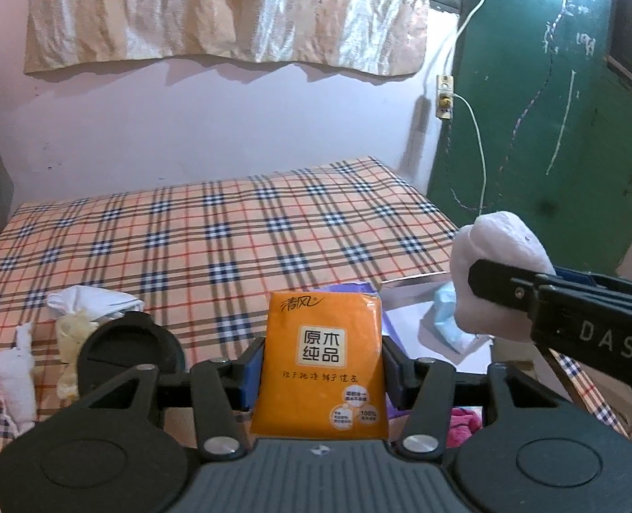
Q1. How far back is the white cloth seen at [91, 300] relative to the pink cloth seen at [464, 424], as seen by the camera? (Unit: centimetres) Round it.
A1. 8cm

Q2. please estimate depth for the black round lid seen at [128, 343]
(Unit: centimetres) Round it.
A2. 21cm

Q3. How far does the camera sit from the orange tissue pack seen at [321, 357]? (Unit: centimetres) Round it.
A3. 13cm

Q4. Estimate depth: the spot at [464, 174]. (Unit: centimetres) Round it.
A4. 109cm

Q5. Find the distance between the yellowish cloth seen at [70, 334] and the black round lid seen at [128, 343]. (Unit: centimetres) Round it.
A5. 13cm

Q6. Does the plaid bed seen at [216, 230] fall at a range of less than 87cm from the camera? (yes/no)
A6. yes

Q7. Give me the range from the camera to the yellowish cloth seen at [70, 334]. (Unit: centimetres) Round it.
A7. 27cm

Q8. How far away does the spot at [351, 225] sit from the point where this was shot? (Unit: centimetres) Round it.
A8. 57cm

